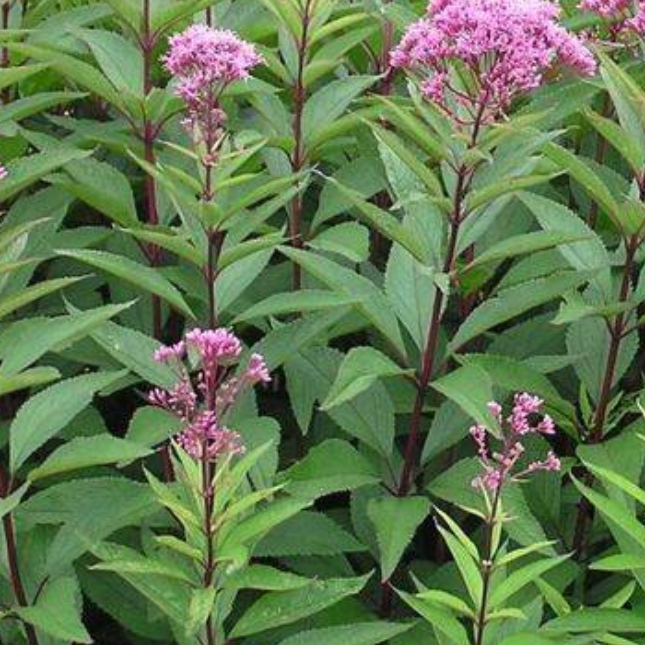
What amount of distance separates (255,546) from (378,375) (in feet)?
1.38

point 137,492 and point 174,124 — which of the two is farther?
point 174,124

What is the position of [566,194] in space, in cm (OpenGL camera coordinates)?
(61, 32, -354)

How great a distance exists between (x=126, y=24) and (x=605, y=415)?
154cm

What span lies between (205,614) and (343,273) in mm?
841

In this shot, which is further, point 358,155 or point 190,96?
point 358,155

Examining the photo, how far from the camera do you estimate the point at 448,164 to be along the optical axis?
2870mm

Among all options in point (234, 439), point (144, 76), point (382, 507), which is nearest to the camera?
point (234, 439)

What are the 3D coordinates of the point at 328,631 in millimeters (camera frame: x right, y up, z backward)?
(14, -563, -2701)

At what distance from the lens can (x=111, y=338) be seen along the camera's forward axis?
2.83 meters

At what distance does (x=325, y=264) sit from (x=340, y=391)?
0.33m

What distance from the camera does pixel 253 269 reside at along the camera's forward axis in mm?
2979

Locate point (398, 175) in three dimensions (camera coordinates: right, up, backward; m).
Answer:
(0.17, 0.32, -3.07)

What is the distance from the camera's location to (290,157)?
3.38 metres

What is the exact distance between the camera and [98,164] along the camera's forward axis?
128 inches

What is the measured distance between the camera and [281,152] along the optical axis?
3.39 m

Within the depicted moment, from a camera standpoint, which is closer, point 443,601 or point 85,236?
point 443,601

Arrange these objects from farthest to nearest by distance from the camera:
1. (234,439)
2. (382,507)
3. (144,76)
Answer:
(144,76), (382,507), (234,439)

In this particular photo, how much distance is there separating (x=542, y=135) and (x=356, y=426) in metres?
0.72

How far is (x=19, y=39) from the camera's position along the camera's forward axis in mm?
3496

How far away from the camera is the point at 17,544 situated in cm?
284

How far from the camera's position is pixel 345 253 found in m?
2.93

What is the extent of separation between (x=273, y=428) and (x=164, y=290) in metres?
0.34
